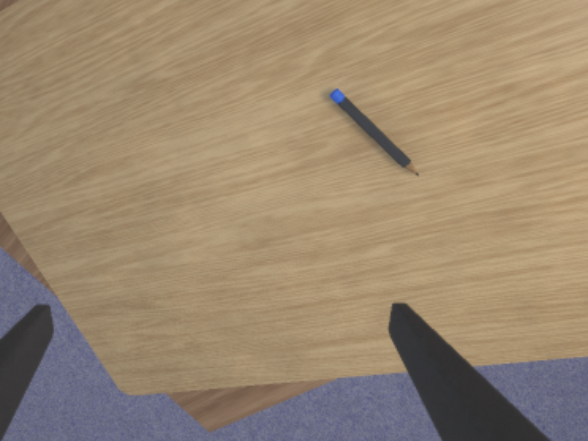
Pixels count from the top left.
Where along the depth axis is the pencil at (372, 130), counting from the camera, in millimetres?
312
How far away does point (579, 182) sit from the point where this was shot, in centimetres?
32.6
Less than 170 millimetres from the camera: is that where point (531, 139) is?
No
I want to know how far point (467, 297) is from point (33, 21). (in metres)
0.403
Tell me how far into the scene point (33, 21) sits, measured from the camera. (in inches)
11.7
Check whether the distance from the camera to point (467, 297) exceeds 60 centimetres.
No
